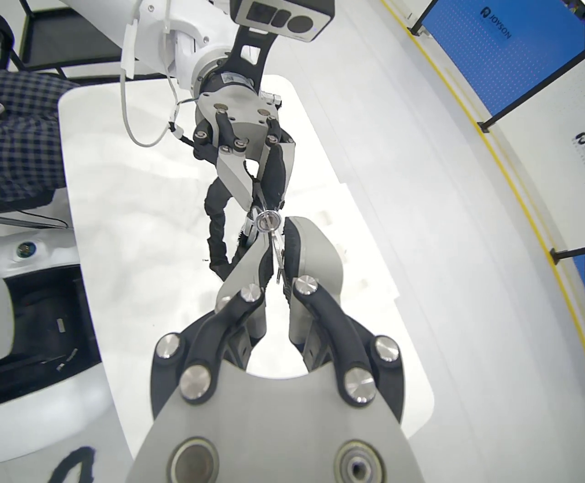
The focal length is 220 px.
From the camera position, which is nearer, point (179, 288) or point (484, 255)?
point (179, 288)

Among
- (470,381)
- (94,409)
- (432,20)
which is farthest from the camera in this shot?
(432,20)

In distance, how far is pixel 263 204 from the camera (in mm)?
162

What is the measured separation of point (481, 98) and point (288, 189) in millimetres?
3011

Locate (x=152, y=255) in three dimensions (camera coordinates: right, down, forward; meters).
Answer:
(-0.258, 0.046, 0.417)

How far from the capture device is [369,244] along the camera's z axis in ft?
1.742

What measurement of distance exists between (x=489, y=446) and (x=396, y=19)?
4.138 metres

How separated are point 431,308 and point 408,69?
2.307 metres

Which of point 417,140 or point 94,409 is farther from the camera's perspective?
point 417,140

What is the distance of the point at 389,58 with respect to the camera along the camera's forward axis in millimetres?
2051

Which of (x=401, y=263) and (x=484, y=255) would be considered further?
(x=484, y=255)

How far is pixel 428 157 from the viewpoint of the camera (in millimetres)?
1747

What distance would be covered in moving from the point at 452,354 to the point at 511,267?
1040 millimetres

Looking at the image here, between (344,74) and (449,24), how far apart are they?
1769mm

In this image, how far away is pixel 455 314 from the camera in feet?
4.386

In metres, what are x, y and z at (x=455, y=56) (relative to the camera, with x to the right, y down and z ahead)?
(1.920, -1.969, 2.229)

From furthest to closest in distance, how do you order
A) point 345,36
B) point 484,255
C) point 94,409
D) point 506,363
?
1. point 345,36
2. point 484,255
3. point 506,363
4. point 94,409

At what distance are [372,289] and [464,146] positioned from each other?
2.328 meters

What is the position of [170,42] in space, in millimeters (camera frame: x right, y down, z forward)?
(-135, -223, 242)

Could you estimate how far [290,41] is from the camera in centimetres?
164.0

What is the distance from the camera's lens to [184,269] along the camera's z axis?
0.428 meters

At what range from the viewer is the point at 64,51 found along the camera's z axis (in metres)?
0.691

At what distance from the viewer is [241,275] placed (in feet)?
0.320
